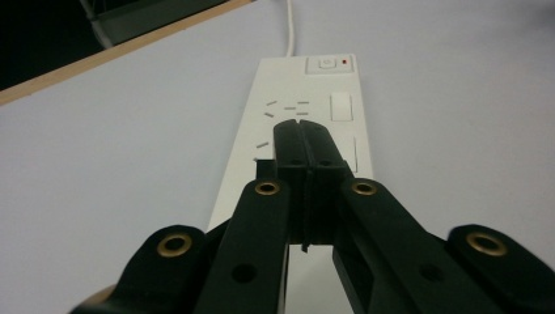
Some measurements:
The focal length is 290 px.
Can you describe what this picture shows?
My black gripper is closed above a white power strip lying on a pale table, with its cord running off toward the far side.
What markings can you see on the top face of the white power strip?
Small slanted and straight socket slots
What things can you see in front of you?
I can see a white power strip with a cord, a pale tabletop, and my black gripper.
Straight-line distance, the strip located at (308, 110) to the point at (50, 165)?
around 21.8cm
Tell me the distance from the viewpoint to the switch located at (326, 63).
around 24.0cm
